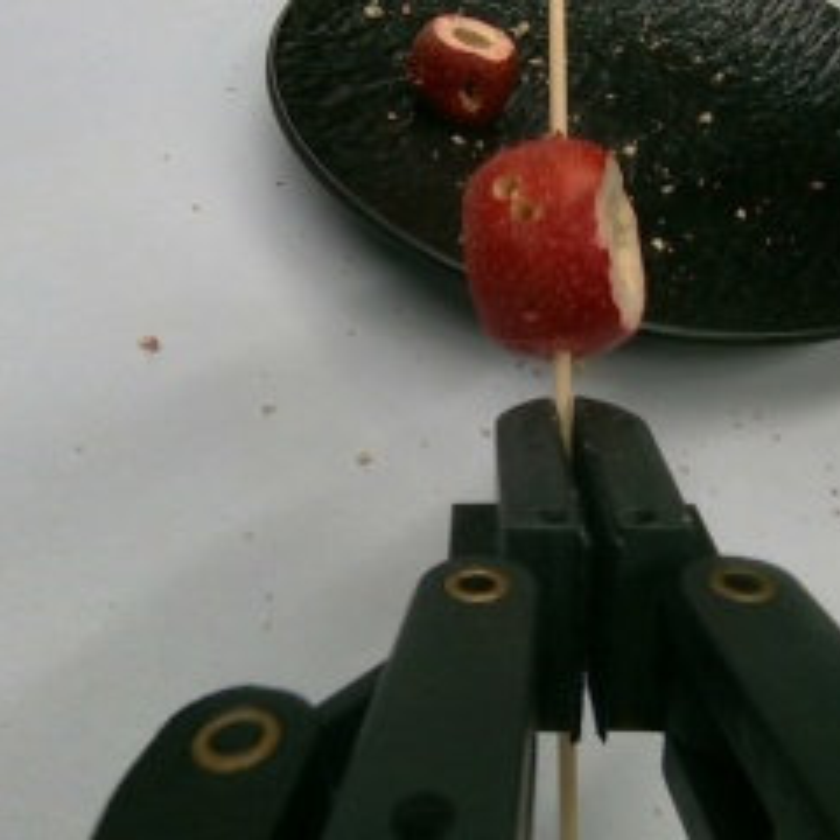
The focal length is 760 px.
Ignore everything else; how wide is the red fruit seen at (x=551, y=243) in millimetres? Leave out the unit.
21
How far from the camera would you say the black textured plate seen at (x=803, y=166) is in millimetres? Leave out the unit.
228
